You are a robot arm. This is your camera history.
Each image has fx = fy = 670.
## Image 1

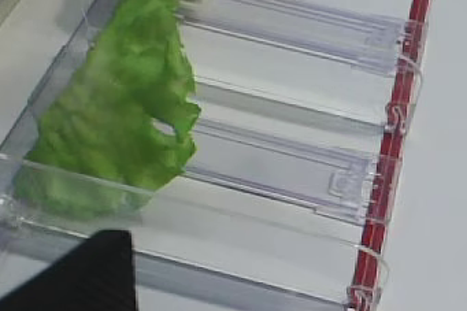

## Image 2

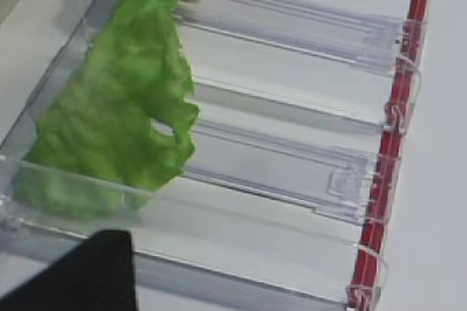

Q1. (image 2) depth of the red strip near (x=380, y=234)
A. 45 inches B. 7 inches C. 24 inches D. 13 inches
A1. D

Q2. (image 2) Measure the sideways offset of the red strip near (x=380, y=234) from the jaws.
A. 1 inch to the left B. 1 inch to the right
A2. B

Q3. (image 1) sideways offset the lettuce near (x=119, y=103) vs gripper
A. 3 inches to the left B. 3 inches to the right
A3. A

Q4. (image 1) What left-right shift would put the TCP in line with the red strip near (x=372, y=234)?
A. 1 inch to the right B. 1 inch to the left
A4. A

